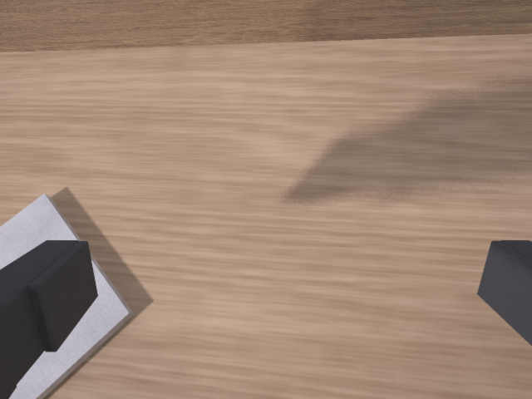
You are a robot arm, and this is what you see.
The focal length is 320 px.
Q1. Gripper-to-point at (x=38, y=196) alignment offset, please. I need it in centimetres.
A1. 11 left, 0 up

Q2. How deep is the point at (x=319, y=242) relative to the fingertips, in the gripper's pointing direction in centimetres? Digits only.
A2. 3

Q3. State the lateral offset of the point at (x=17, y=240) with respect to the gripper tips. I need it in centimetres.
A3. 11 left

